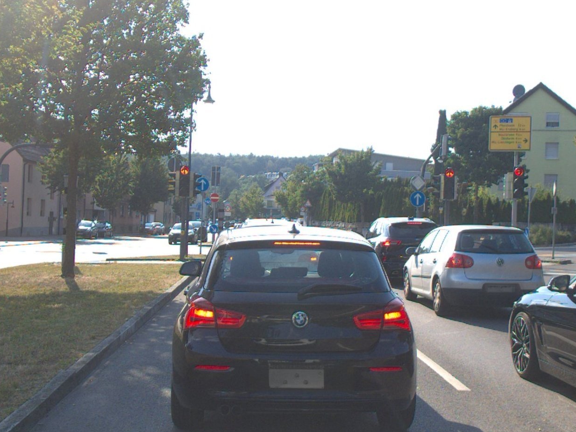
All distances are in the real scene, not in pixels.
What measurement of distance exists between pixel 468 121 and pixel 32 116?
43723 millimetres

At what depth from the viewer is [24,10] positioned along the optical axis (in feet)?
23.2

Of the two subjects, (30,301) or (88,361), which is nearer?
(88,361)

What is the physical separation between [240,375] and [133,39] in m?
11.2

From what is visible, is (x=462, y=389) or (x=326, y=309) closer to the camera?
(x=326, y=309)

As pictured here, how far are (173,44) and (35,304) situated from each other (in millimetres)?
5984

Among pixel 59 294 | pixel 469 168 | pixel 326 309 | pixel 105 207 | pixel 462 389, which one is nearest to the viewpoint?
pixel 326 309

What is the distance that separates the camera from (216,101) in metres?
30.5

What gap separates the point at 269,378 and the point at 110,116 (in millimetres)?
11432

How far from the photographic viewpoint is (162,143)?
1722 centimetres

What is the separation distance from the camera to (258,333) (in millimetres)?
4858

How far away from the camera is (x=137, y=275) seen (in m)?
19.7

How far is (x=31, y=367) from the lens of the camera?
22.7 feet

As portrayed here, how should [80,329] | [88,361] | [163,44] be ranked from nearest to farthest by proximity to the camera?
1. [88,361]
2. [80,329]
3. [163,44]

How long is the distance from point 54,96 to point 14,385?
10308 mm

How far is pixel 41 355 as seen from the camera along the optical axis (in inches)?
295

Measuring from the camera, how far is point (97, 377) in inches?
278

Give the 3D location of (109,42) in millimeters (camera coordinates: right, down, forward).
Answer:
(-4290, -3970, 18011)

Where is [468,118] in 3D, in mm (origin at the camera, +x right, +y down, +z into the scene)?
(13102, -6749, 55114)

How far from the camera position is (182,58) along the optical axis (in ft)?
53.3

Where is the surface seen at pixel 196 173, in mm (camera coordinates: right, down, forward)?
(-3494, -1554, 28831)

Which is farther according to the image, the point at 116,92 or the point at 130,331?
the point at 116,92

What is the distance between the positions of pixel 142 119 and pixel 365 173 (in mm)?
46037
